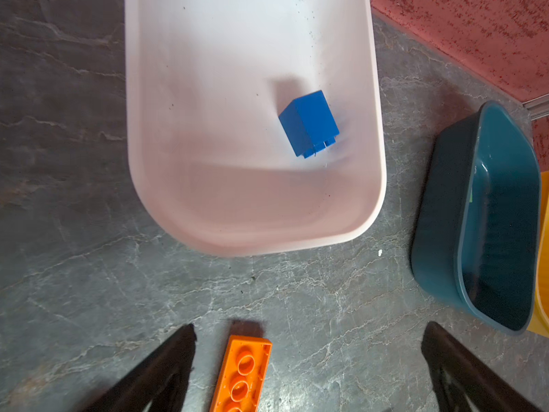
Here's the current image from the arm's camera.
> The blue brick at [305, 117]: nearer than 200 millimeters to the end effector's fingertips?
yes
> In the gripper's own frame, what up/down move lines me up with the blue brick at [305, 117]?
up: 62 millimeters
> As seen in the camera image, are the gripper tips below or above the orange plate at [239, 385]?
above
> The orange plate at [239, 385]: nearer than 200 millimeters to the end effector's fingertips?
yes
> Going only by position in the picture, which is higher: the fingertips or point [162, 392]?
the fingertips
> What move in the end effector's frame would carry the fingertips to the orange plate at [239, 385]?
left: 50 millimeters, down: 100 millimeters and forward: 36 millimeters
